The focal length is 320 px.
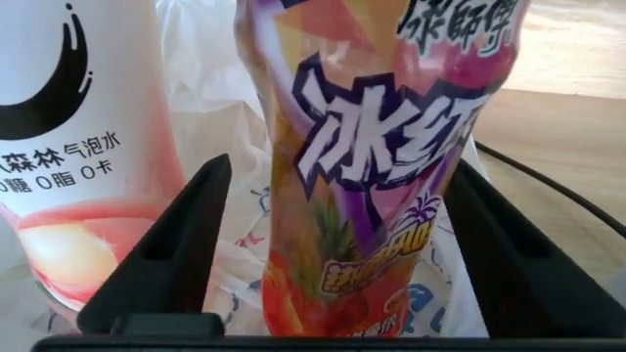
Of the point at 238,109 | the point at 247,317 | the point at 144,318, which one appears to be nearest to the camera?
the point at 144,318

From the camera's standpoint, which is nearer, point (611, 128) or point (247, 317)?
point (247, 317)

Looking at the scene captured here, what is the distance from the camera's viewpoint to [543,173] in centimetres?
25.6

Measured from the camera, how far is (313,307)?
0.104 m

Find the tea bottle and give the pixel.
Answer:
[372,147]

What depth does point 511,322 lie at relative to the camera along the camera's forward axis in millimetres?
78

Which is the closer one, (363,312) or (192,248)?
(192,248)

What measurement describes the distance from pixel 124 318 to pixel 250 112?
19.0 centimetres

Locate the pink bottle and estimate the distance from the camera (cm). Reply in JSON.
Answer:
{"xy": [78, 147], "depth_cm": 7.8}

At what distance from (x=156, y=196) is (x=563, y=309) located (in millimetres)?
110

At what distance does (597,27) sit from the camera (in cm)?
33.2

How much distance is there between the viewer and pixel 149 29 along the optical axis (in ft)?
0.280

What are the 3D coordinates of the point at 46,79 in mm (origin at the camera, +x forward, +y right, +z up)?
(68, -56, 21)

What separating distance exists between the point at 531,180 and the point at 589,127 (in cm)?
13.3

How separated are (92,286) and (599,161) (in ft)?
1.173

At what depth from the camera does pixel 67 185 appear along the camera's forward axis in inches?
3.24

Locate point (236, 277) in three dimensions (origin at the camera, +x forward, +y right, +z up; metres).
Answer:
(0.172, -0.040, -0.053)

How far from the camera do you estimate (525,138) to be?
296mm

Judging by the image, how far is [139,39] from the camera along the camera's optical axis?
0.267 ft
